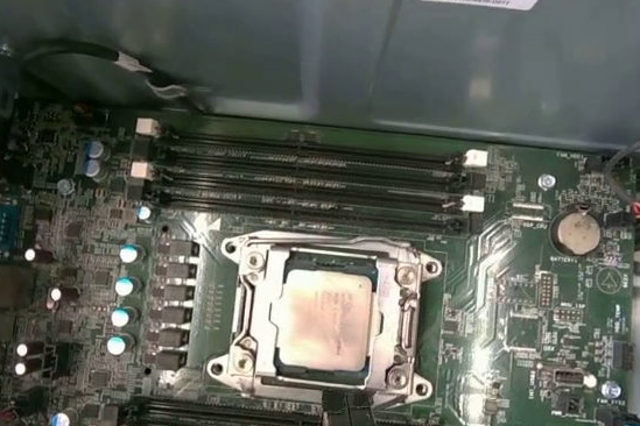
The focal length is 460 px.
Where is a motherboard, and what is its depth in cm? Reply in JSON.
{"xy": [230, 269], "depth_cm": 21.5}
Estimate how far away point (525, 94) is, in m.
0.172
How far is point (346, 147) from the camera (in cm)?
21.7
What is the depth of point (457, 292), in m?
0.215
